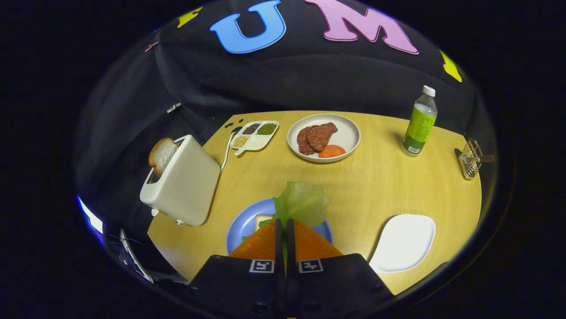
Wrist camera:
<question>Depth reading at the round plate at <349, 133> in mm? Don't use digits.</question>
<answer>Three hundred ninety-five millimetres.</answer>
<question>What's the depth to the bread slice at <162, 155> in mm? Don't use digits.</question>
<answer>Two hundred forty millimetres.</answer>
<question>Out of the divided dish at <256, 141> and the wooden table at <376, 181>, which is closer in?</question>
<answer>The wooden table.</answer>
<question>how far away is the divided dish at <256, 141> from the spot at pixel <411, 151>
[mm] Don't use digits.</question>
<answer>Four hundred sixty-two millimetres.</answer>
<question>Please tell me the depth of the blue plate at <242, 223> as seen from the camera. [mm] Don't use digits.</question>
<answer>Two hundred sixty-three millimetres.</answer>
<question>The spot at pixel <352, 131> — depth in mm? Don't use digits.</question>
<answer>Three hundred eighty-nine millimetres.</answer>
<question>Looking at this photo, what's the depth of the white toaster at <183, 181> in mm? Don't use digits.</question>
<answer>Two hundred sixty-three millimetres.</answer>
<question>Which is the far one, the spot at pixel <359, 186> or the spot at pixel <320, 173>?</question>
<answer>The spot at pixel <320, 173>.</answer>
